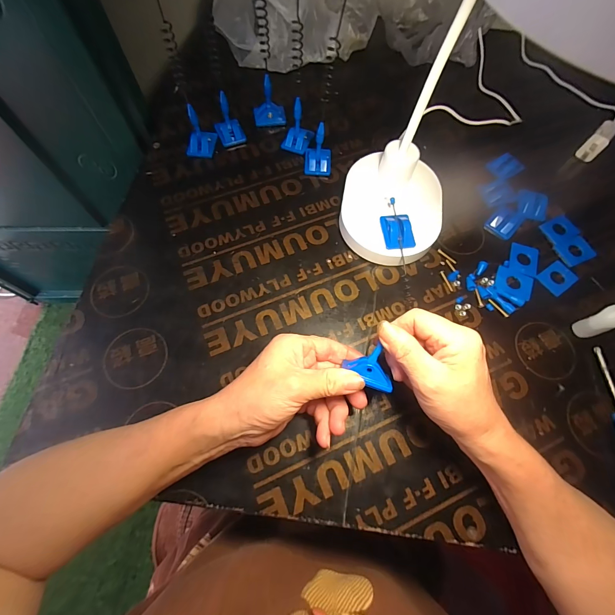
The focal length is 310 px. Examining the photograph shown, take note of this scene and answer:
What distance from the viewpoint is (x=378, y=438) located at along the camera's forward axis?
0.299 meters

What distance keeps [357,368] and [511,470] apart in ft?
0.436

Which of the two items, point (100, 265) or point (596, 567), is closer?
point (596, 567)

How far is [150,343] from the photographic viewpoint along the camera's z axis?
32.7 centimetres

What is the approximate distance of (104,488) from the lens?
0.228 m

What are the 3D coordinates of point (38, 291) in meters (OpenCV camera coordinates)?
(-0.978, -0.060, 1.140)

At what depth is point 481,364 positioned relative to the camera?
23.6 centimetres

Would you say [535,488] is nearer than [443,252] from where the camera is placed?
Yes

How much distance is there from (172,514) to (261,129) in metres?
0.702

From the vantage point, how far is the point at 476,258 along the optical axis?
382 millimetres

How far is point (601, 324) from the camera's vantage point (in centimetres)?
31.7

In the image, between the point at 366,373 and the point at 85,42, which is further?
the point at 85,42

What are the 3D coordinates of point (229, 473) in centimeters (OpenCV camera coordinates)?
(-7.1, 15.1, 28.4)

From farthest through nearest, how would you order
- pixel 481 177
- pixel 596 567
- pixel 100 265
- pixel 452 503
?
pixel 481 177 > pixel 100 265 > pixel 452 503 > pixel 596 567

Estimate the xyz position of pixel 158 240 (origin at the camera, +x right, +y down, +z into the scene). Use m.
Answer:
(-0.179, -0.080, 0.377)

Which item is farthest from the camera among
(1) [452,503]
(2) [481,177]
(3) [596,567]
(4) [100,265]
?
(2) [481,177]

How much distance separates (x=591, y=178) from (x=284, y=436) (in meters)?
0.541

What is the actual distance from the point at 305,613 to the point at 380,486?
0.351 feet

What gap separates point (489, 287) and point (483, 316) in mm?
37

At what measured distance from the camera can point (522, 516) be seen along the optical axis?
0.240m

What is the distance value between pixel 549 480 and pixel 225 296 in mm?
326

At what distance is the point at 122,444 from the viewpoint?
0.242m

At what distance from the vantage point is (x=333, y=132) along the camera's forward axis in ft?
1.506
